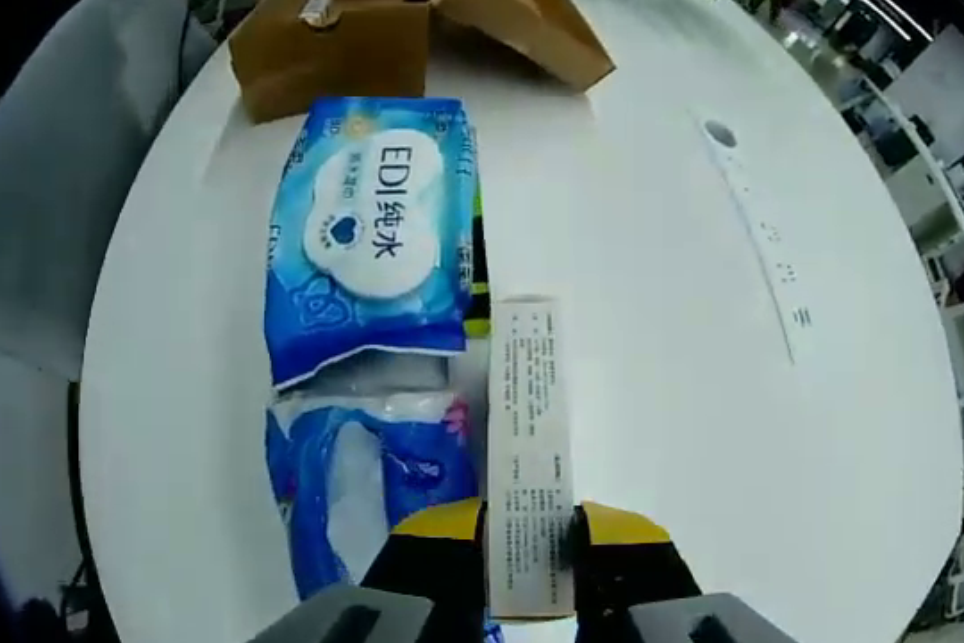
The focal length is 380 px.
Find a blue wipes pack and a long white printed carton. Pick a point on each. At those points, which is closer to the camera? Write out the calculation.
Blue wipes pack: at (375, 250), depth ≈ 17.1 cm
Long white printed carton: at (527, 447), depth ≈ 11.7 cm
Depths: 11.7 < 17.1
Closer to the camera: long white printed carton
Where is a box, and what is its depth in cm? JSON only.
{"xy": [386, 20], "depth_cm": 18.0}
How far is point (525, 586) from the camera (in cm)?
9.4
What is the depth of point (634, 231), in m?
0.253
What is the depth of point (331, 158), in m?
0.182
